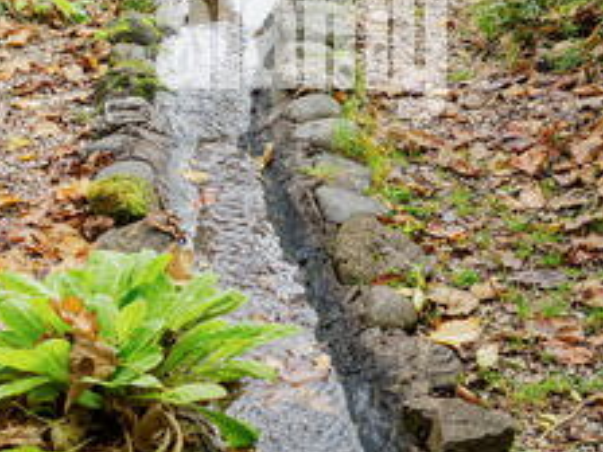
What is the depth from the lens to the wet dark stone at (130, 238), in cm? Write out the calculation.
Opposite edges: (99, 237), (175, 235)
Actual size across the line of sight ≈ 19.5 cm
Apparent size = √((175 − 99)² + (237 − 235)²) = 76 px
Focal length ≈ 1170 px
Distance = focal length × actual size / apparent size = 1170 × 19.5 / 76 = 300.2 cm
